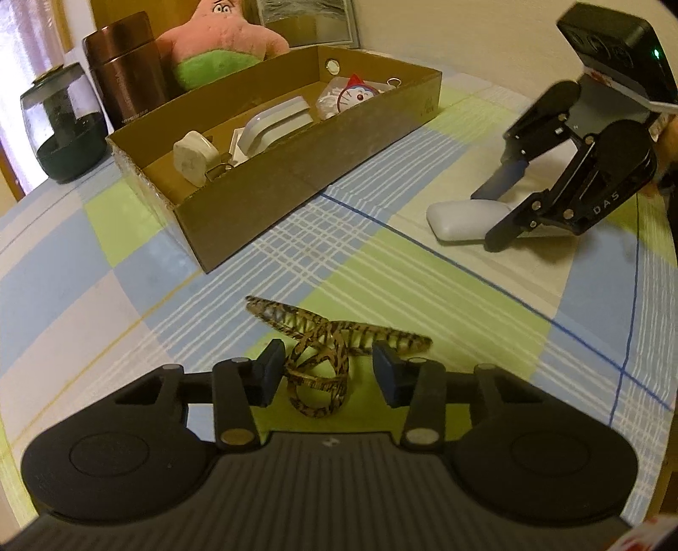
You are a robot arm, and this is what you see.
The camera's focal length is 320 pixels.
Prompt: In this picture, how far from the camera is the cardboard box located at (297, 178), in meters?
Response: 0.234 meters.

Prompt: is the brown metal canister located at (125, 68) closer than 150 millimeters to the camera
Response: No.

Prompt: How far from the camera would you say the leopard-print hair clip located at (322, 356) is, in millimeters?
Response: 160 millimeters.

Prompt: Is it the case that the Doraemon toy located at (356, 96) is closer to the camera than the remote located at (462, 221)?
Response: No.

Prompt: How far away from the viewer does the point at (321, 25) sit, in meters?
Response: 0.517 meters.

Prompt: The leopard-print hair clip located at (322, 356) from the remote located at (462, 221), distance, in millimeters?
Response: 139 millimeters.

